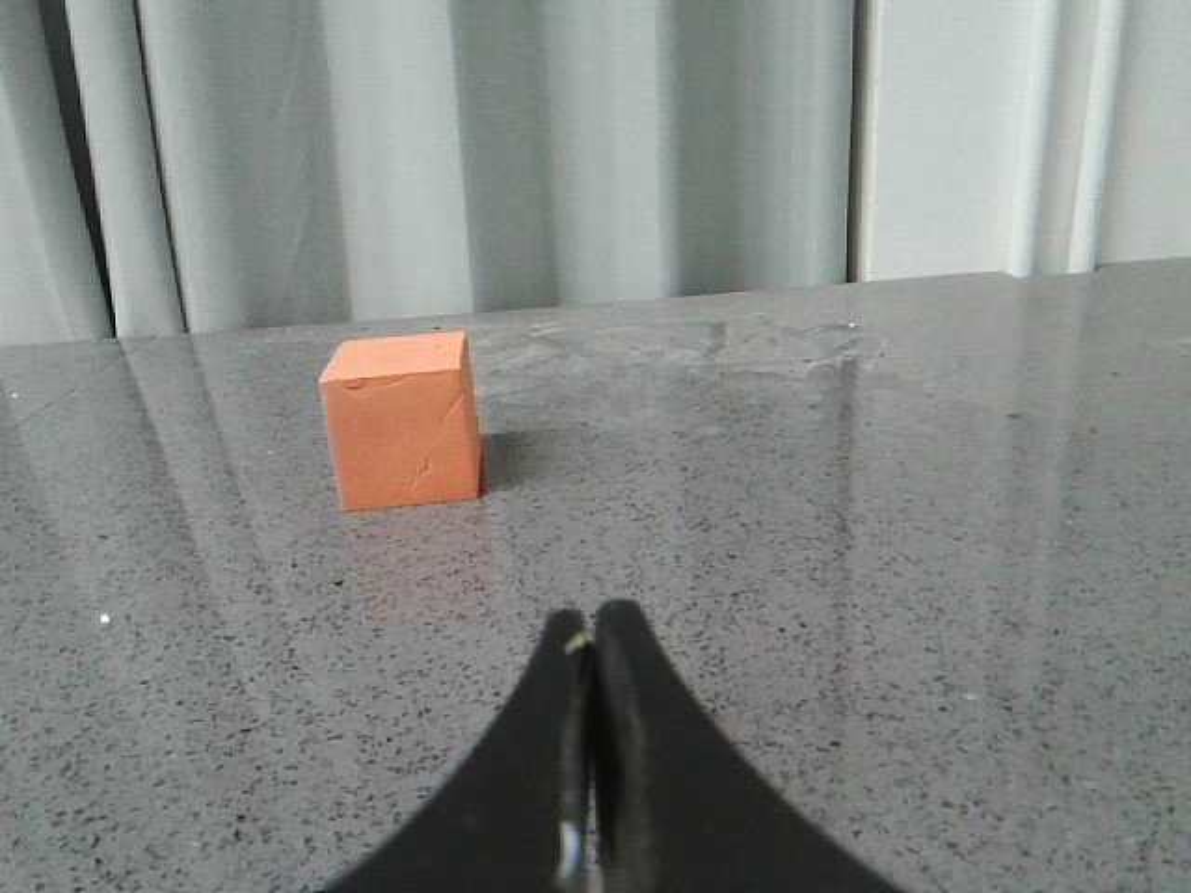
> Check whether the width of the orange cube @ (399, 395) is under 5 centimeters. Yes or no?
no
